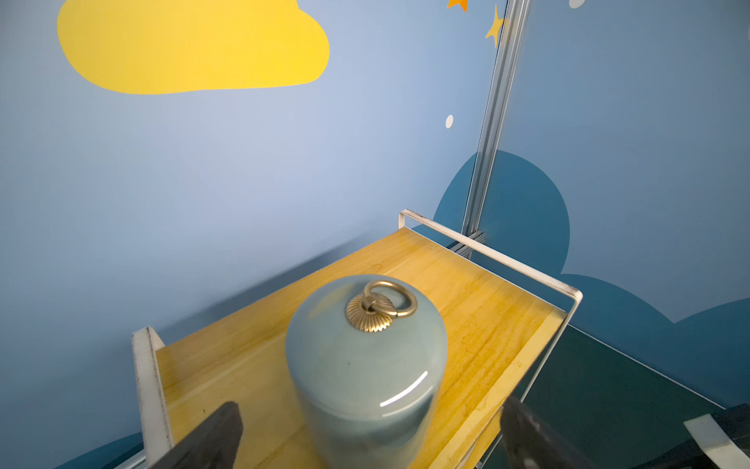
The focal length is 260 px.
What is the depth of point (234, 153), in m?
0.326
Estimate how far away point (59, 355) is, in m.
0.283
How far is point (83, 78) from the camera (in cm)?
22.5
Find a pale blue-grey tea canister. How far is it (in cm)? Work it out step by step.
Location: (365, 334)
Edge pixels: (290, 371), (443, 371)
Apparent size = 443 - 290 = 153 px
Actual size ~ 6.4 cm
Distance from the camera = focal length * actual size / apparent size = 260 * 6.4 / 153 = 10.9 cm
